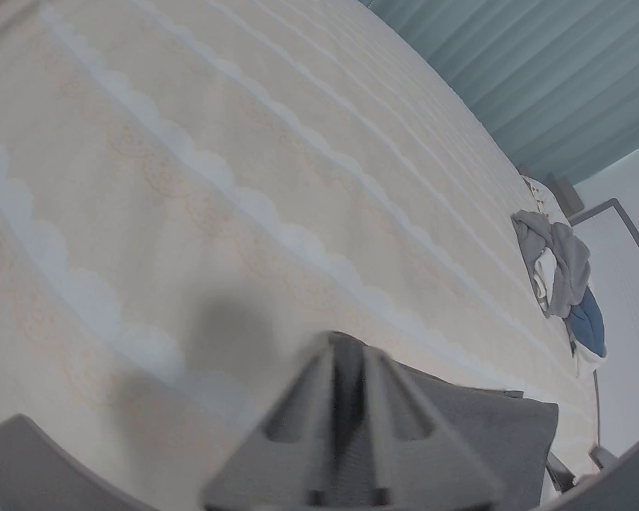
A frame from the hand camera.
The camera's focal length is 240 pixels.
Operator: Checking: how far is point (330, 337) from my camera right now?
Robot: 11.0 centimetres
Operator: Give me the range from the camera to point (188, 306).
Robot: 8.5 centimetres
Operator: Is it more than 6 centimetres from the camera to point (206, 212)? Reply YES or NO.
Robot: YES
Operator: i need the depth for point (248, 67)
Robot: 14.6 centimetres
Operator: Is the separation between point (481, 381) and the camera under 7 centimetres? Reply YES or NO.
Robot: NO
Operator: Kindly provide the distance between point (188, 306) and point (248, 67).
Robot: 17.2 centimetres
